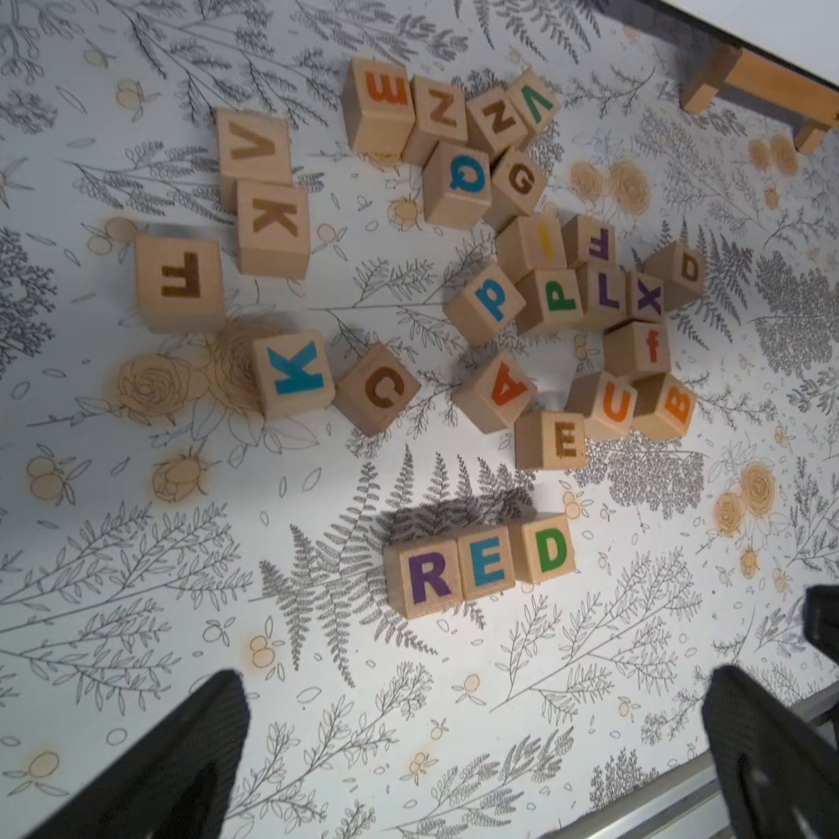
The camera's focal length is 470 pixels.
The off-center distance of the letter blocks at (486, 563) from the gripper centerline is 0.8 cm to the right.
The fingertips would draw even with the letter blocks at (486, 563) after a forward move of 11.9 cm.
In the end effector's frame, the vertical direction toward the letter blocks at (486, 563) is down.
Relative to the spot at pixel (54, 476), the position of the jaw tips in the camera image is lower.
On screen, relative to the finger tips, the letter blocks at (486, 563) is higher.
